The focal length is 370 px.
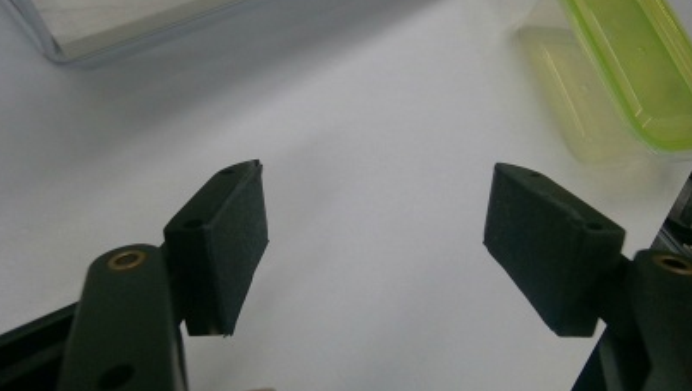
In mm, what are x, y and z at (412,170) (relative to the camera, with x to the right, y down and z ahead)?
(38, -14, 209)

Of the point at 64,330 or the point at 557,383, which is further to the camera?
the point at 557,383

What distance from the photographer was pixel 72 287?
0.461ft

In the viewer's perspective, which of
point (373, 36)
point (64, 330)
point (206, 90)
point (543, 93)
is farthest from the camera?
point (543, 93)

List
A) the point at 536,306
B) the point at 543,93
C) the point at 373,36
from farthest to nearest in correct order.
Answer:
the point at 543,93 → the point at 373,36 → the point at 536,306

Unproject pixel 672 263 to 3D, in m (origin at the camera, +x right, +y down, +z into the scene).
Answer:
(0.063, 0.013, 0.070)

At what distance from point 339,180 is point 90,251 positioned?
111 millimetres

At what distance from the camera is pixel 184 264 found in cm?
7.5

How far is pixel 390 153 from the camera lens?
20.9 centimetres

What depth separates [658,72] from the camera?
0.783 ft

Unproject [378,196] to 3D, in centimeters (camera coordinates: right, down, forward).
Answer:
(1.7, 0.0, 19.6)

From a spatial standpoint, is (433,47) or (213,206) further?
(433,47)

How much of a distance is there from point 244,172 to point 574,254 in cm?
7.9

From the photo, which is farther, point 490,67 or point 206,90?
point 490,67

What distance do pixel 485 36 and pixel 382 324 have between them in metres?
0.222

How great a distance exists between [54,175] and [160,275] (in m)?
0.120

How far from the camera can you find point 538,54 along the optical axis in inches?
11.28

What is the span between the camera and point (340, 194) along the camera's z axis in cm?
19.0

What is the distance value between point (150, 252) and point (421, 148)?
16.9 cm

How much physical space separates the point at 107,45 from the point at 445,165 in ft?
0.598

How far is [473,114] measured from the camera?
24.1 centimetres

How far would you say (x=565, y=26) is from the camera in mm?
269

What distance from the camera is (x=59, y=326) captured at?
6.6 centimetres
